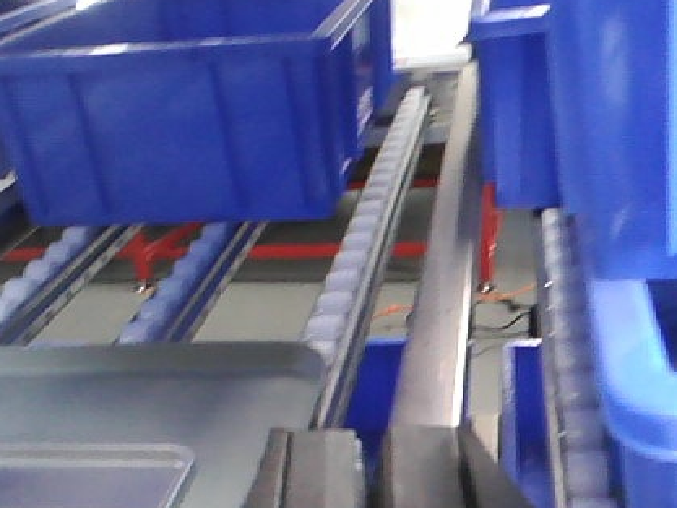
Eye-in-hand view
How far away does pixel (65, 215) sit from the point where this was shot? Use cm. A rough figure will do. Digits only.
77

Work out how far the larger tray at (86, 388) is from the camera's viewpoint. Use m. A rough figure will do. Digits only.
0.53

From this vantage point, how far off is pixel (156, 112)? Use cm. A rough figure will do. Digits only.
72

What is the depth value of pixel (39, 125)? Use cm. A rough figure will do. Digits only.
74

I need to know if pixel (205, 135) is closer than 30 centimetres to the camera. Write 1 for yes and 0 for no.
0

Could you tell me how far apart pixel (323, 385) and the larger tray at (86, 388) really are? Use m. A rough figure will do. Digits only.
0.16

